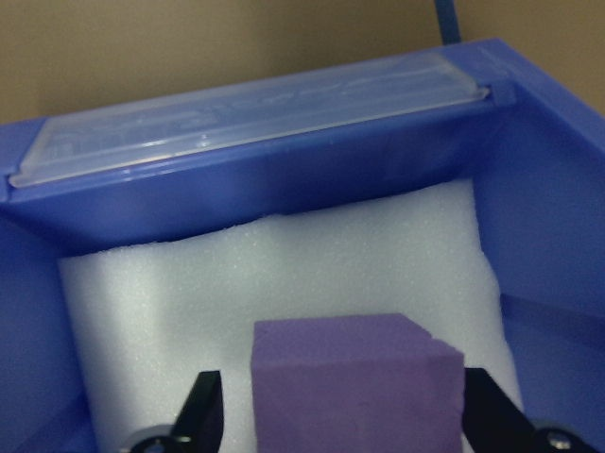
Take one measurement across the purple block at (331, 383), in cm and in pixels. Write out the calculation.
Real size ≈ 5.7 cm
Opposite edges: (252, 383), (463, 383)
Size in the image = 463 - 252 = 211 px
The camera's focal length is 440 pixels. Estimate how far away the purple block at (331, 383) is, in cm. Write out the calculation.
Depth = focal length × real size / size in the image = 440 × 5.7 / 211 = 11.9 cm
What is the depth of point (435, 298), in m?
0.183
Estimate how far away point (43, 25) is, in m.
0.202
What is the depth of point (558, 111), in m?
0.132
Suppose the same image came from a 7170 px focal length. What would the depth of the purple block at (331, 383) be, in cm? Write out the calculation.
Depth = focal length × real size / size in the image = 7170 × 5.7 / 211 = 193.7 cm
